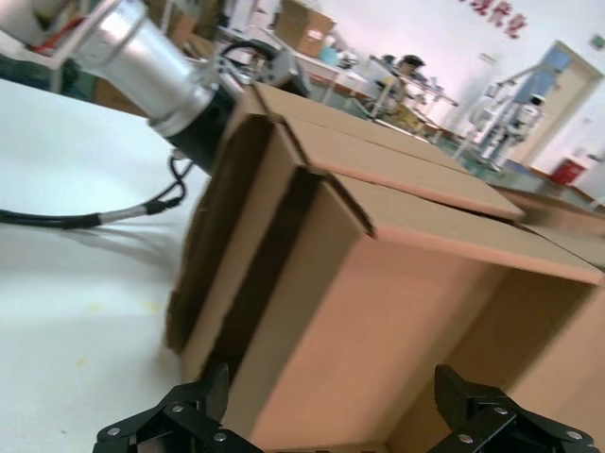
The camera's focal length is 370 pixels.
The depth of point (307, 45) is 106.3 in.
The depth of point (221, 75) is 13.0 in.
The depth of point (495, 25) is 187.3 in.
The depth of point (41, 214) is 15.3 in.
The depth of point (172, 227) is 18.6 in.
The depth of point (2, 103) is 20.8 in.
